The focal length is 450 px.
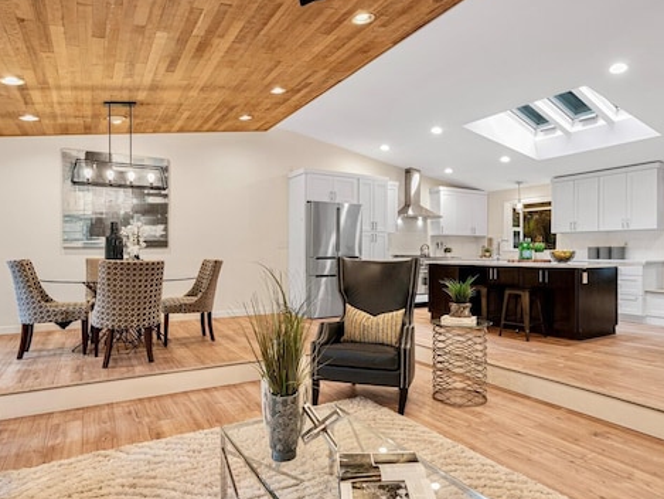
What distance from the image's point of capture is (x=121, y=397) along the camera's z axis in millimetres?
3578

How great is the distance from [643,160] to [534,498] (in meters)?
5.79

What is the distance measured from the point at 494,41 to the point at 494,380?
9.51 ft

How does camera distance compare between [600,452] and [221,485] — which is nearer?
[221,485]

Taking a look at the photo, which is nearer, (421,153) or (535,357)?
(535,357)

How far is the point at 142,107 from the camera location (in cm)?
491

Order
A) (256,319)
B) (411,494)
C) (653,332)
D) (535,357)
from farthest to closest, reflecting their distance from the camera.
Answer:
1. (653,332)
2. (535,357)
3. (256,319)
4. (411,494)

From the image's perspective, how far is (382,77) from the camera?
487 centimetres

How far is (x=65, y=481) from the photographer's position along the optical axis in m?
2.30

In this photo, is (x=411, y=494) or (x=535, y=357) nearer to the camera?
(x=411, y=494)

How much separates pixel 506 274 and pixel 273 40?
3.64 meters

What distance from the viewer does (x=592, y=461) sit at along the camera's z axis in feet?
7.61

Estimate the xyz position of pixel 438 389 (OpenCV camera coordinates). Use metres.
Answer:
(0.85, 1.11, 3.53)

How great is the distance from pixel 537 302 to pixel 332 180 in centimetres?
346

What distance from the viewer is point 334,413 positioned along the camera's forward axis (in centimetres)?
190

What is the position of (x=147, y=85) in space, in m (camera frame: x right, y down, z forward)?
(-1.64, -1.46, 4.24)

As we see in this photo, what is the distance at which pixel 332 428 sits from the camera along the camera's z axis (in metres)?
1.87

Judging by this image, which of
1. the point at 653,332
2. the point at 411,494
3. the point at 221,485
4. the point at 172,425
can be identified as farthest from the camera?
the point at 653,332

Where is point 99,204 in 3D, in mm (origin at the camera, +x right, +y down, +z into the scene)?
(-2905, -553, 5939)

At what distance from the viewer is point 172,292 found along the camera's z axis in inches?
250

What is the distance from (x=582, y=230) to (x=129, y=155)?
6.60 metres

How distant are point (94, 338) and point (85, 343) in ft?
0.29

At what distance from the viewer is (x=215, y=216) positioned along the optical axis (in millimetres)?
6644
